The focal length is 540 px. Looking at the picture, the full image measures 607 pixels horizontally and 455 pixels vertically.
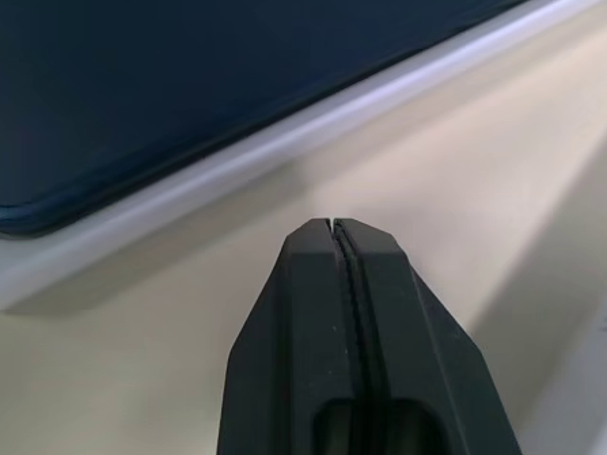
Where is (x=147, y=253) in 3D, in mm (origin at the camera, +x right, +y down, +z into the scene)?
(-32, 5, 110)

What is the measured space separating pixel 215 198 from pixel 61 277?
0.034 meters

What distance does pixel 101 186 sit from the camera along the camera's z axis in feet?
0.314

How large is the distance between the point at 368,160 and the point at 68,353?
0.250 ft

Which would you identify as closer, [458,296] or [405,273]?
[405,273]

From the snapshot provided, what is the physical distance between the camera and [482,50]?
132 millimetres

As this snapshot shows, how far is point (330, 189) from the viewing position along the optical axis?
0.122 meters

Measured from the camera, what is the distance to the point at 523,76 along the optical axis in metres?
0.139

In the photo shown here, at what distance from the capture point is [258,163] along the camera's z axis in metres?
0.112

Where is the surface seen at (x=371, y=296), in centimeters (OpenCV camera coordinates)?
(0.9, 0.9, 6.9)

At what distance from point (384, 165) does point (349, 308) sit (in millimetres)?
62

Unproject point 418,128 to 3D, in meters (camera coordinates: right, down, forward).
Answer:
(0.028, -0.024, 0.130)

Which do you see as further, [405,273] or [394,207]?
[394,207]

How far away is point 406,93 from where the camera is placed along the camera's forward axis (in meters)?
0.126

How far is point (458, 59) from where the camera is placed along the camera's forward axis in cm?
12.7

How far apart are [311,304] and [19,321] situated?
6.6cm

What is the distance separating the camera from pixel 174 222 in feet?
0.366

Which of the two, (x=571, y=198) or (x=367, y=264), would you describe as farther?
(x=571, y=198)

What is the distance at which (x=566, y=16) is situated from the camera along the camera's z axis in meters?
0.145

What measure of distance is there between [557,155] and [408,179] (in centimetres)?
4.2

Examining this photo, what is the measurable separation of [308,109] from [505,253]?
58mm
